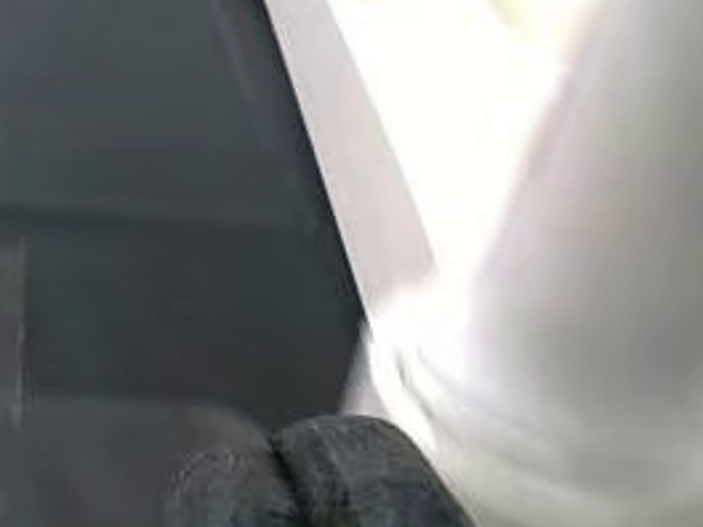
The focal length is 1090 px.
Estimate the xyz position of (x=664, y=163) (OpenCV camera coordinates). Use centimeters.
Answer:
(4.1, -1.3, 14.7)

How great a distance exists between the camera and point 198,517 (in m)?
0.078

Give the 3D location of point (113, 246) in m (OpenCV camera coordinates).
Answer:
(-0.059, -0.005, 0.262)

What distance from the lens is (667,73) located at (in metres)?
0.143

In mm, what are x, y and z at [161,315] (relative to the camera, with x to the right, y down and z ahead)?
(-44, 12, 244)

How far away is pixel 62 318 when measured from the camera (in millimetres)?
235

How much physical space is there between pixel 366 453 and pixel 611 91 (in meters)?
0.084

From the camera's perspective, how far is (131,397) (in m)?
0.218

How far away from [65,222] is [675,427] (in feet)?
0.526

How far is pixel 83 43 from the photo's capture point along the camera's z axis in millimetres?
350

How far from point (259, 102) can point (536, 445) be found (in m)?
0.206

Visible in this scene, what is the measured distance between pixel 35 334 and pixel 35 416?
27 mm

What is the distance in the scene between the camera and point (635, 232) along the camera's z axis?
0.500 ft

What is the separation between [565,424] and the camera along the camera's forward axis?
16.4cm

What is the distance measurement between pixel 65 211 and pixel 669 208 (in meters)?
0.167

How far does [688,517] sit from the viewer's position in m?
0.168

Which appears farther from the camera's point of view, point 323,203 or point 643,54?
point 323,203

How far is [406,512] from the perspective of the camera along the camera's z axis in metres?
0.073

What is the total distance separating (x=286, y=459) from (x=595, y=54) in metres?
0.087

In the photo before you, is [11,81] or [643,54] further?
[11,81]
